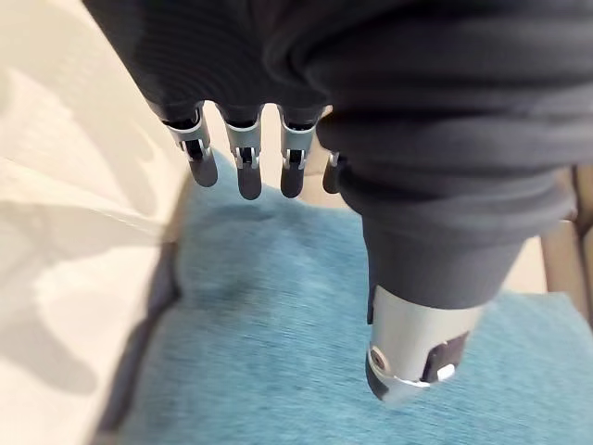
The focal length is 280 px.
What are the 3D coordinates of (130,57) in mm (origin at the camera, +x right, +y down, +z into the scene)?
(-43, -43, 69)

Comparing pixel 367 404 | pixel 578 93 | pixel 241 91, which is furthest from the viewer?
pixel 367 404

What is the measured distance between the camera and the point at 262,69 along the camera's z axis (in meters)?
0.069

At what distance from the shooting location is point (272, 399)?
0.148 metres

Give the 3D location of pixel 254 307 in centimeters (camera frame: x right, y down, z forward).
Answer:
(-3.2, 4.8, 17.9)

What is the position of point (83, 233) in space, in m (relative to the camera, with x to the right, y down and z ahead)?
(-0.095, 0.001, 0.121)

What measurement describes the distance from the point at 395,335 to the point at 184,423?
0.134m

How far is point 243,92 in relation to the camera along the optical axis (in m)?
0.080

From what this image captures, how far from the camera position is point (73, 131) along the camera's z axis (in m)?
0.118

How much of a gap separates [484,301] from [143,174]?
0.155 meters

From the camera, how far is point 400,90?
0.048m

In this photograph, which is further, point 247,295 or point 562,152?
point 247,295

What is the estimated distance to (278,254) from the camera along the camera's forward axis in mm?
196

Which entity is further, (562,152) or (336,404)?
(336,404)

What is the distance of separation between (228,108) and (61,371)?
4.92 inches

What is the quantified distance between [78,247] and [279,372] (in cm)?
11.5

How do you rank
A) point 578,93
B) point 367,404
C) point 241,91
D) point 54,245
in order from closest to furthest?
point 578,93 → point 241,91 → point 54,245 → point 367,404

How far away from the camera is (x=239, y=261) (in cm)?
19.6

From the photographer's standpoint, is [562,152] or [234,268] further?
[234,268]

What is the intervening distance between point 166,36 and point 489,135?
6.8 centimetres

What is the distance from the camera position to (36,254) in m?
0.107

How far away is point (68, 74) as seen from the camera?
11.5 centimetres
